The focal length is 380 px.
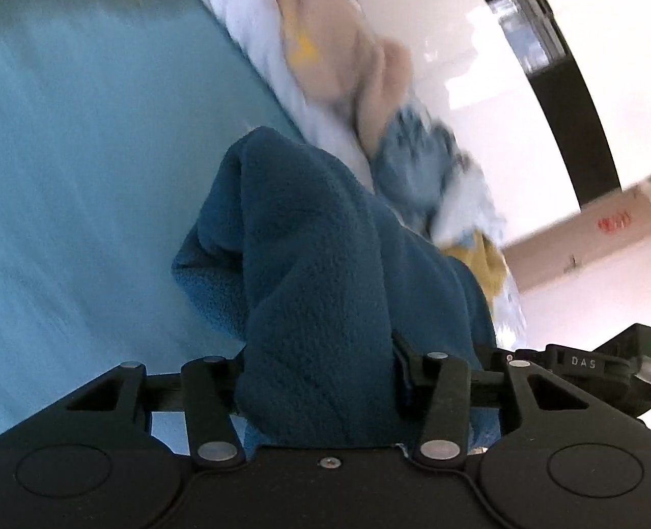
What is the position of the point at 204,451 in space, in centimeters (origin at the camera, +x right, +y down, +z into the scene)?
(-2.2, 3.4, 6.1)

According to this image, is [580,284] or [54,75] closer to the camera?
[54,75]

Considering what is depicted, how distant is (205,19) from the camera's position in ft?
1.371

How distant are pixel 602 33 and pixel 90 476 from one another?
6.987 ft

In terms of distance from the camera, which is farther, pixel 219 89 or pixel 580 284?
pixel 580 284

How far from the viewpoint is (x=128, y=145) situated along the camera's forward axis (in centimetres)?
26.3

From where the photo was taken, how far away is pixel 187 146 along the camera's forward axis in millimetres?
323

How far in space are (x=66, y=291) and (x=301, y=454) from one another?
193 millimetres

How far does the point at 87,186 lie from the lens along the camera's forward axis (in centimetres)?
22.1

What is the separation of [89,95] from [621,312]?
3189mm

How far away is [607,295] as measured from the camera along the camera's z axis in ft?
7.970

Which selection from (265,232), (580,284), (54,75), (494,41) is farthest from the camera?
(580,284)

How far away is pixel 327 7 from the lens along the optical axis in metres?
0.423

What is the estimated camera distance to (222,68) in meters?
0.414

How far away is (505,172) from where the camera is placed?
5.888 ft

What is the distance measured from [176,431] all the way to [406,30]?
1.777 meters

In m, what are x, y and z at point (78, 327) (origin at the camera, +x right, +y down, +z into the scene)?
(-0.142, 0.037, 0.185)

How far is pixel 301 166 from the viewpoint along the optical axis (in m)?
0.140

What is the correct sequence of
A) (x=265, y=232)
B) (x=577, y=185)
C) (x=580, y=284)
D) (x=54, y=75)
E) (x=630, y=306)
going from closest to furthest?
(x=265, y=232) → (x=54, y=75) → (x=577, y=185) → (x=630, y=306) → (x=580, y=284)

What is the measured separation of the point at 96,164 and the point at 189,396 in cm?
22.5

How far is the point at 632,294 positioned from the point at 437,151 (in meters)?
2.758

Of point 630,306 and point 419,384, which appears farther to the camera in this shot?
point 630,306

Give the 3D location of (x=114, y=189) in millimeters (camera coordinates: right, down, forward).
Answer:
(-151, -52, 241)
